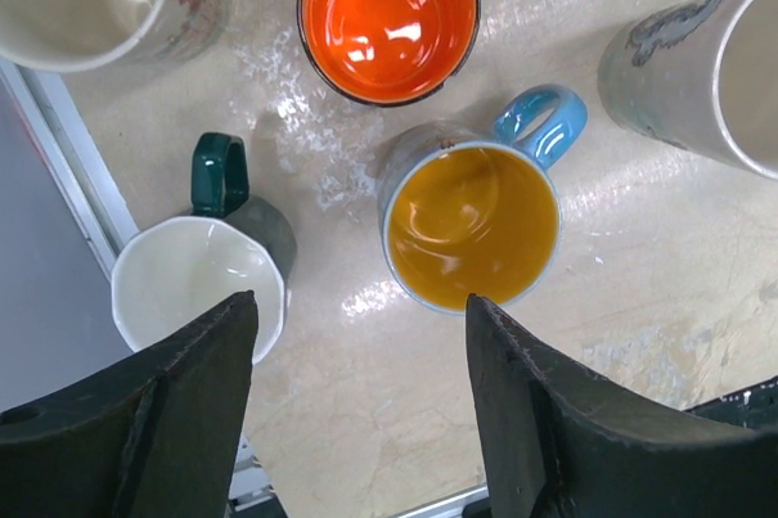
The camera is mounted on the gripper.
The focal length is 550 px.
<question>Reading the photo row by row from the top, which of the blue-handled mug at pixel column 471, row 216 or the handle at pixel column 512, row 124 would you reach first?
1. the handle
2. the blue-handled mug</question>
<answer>1</answer>
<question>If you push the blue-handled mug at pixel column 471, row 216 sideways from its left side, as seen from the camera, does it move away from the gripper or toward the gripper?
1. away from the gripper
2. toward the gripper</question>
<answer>1</answer>
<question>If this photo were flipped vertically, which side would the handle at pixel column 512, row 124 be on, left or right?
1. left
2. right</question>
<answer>2</answer>
